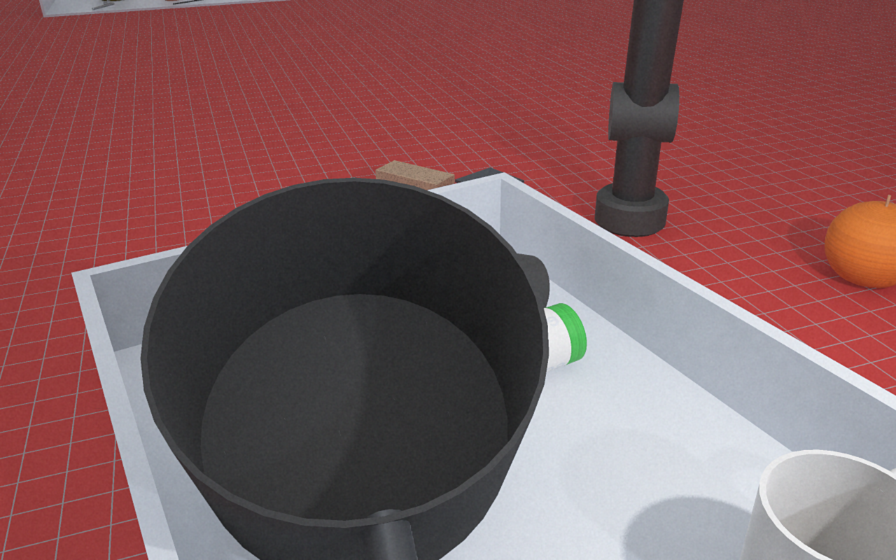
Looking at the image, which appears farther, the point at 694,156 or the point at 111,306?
the point at 694,156

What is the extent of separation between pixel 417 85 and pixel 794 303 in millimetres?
827

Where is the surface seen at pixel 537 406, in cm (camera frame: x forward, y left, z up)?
(54.3, -6.5, -9.2)

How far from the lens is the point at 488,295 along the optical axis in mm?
452

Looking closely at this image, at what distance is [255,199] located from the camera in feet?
1.36

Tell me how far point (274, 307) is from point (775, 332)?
33.2 cm

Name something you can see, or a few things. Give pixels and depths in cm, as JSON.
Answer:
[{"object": "pot", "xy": [346, 369], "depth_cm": 48.3}]

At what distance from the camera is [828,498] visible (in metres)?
0.40

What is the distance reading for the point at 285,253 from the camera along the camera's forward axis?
1.510ft

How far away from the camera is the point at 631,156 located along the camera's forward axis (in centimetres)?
75.7

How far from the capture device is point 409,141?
3.474 ft

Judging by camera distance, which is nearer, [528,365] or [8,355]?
[528,365]

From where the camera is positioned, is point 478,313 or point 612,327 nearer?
point 478,313

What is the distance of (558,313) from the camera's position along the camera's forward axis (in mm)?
565

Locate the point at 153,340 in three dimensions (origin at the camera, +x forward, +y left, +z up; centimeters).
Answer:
(36.9, 14.5, -3.0)

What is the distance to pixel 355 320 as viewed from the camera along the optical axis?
505mm

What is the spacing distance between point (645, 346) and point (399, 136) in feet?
1.92

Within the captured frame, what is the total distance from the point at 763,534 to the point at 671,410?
0.18 m
